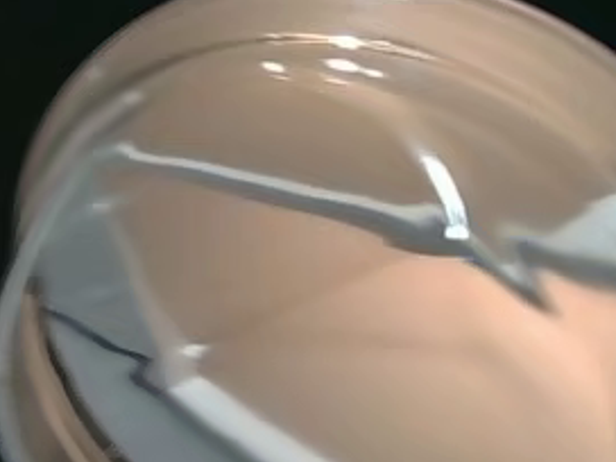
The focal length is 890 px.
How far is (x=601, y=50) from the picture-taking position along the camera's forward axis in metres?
0.274

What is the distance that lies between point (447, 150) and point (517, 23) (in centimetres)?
4.1

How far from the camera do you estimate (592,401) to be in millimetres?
280

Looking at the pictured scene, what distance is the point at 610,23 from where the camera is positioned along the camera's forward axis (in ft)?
0.890

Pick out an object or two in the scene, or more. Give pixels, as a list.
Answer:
- round glass door (372,338)

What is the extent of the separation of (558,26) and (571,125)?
2.9 cm

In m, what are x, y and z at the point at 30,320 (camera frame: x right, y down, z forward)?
(-0.102, 0.033, 0.318)

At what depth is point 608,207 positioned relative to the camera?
0.895 feet

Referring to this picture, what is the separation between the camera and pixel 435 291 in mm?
283

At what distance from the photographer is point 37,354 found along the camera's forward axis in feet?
1.083

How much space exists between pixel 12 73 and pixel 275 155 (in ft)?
0.370

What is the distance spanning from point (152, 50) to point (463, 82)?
9.8 cm

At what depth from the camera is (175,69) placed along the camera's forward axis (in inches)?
11.05

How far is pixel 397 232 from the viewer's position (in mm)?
277

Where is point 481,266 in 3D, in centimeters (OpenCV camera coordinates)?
(5.0, 1.1, 27.7)
